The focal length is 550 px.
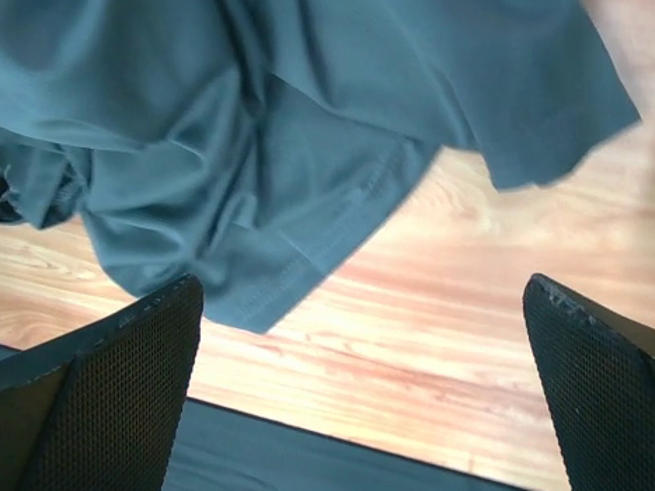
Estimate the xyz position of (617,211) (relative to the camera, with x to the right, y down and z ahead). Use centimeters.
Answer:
(13.2, -1.5, 23.7)

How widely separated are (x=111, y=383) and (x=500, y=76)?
0.576 feet

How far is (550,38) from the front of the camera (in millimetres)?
198

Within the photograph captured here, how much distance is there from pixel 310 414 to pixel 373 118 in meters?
0.20

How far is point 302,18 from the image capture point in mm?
231

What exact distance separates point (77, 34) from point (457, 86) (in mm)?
140

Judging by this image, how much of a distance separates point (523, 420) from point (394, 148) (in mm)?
172

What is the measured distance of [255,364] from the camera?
34.9 cm

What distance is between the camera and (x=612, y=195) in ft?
0.77

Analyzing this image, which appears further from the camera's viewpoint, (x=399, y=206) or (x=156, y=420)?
(x=399, y=206)

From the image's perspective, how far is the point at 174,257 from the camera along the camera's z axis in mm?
288

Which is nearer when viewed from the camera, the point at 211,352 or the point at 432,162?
the point at 432,162

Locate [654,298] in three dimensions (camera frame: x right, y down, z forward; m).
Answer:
(0.156, 0.025, 0.249)

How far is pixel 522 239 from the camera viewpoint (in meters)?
0.26

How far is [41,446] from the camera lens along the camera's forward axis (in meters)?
0.08

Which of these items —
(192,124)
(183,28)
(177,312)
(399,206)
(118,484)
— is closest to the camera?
(118,484)

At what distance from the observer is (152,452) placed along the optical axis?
0.12 metres

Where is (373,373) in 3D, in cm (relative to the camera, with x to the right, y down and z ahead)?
(2.8, 7.5, 32.3)

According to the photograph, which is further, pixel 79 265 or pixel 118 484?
pixel 79 265

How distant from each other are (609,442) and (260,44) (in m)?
0.20

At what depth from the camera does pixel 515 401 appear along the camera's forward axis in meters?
0.30

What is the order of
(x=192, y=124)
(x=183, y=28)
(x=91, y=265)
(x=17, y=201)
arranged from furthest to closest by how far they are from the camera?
(x=91, y=265)
(x=17, y=201)
(x=192, y=124)
(x=183, y=28)
